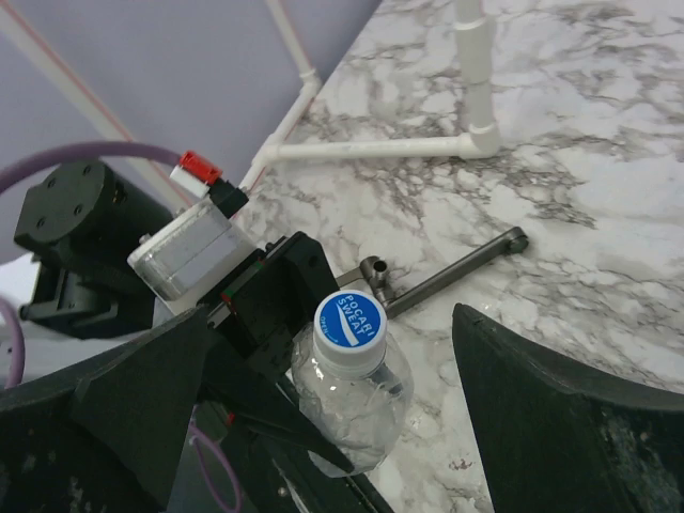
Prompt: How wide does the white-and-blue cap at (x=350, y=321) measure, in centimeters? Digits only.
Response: 2.8

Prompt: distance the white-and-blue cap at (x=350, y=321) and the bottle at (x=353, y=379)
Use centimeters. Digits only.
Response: 3.1

